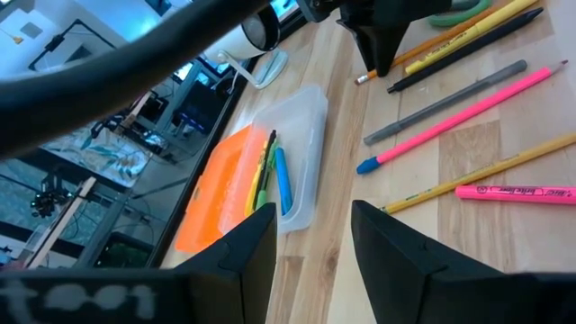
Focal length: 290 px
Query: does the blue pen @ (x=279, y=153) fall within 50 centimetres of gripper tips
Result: yes
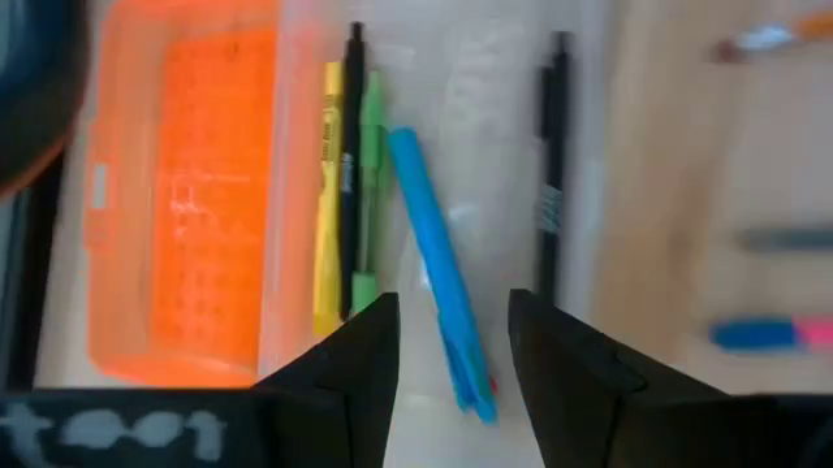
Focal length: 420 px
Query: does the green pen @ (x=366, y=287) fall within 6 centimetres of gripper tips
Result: no
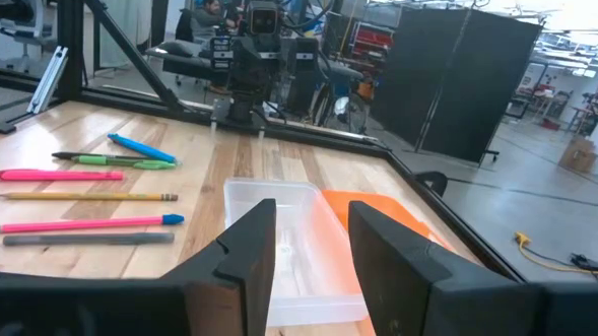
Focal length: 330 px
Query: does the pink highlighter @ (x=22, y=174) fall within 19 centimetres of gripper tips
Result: no
